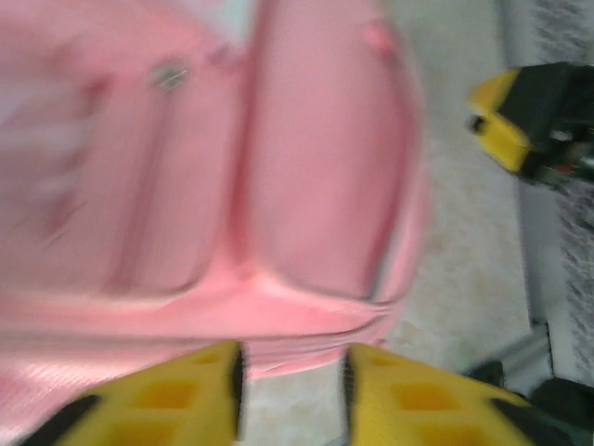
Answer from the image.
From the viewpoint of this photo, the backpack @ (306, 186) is 22.0cm away.
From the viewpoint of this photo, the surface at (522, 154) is 33.6cm away.
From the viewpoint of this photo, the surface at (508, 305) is 60.0cm away.
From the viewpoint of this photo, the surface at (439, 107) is 52.6cm away.
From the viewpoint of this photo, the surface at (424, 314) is 46.0cm away.
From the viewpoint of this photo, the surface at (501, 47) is 67.6cm away.
